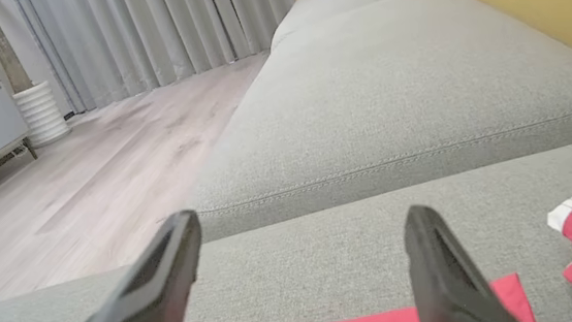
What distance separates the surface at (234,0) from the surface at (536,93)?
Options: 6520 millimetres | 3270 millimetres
3270 millimetres
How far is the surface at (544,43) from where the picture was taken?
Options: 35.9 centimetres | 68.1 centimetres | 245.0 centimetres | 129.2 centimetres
68.1 centimetres
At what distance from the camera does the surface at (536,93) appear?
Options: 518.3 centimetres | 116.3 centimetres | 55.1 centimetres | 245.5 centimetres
55.1 centimetres
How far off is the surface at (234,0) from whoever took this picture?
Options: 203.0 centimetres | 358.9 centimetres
358.9 centimetres
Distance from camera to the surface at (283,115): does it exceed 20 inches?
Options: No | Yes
Yes
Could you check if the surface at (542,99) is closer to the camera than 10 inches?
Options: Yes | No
No
